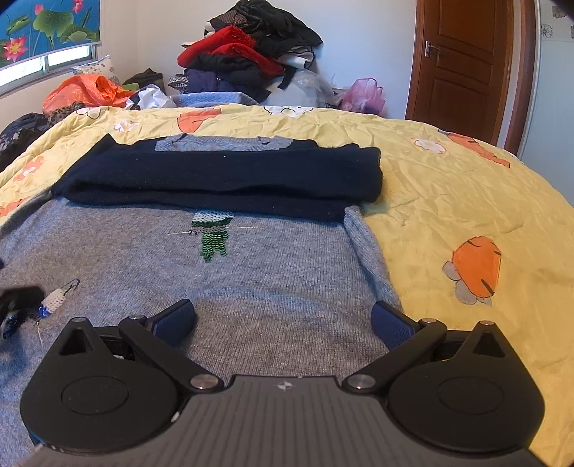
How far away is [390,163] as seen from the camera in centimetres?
31.0

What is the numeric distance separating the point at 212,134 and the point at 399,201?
11.95 inches

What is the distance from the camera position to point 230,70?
130.0 centimetres

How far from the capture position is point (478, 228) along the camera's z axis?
206 mm

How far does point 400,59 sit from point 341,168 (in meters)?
2.077

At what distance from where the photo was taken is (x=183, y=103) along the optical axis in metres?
0.736

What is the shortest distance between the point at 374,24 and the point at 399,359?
2.274m

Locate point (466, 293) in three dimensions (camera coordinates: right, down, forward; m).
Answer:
(0.122, 0.036, 0.146)

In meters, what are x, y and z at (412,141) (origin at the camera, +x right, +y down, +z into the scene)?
(0.218, -0.166, 0.391)

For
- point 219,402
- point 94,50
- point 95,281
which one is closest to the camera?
point 219,402

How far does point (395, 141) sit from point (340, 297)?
1.109ft

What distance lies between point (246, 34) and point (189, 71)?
1.384 feet

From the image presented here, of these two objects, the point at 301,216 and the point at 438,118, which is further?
the point at 438,118

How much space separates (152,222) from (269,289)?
0.122 metres

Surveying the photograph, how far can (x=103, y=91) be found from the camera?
2.314ft

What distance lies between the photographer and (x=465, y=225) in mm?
210

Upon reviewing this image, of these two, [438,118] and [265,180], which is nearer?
[265,180]

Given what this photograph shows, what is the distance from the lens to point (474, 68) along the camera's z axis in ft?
4.444

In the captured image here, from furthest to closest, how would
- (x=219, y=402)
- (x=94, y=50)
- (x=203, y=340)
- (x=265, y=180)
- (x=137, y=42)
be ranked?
1. (x=137, y=42)
2. (x=94, y=50)
3. (x=265, y=180)
4. (x=203, y=340)
5. (x=219, y=402)

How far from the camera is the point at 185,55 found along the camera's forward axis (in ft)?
4.565

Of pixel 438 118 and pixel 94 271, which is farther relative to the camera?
pixel 438 118

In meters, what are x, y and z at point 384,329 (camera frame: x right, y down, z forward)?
(0.047, 0.042, 0.115)

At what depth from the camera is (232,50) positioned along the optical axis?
1237mm
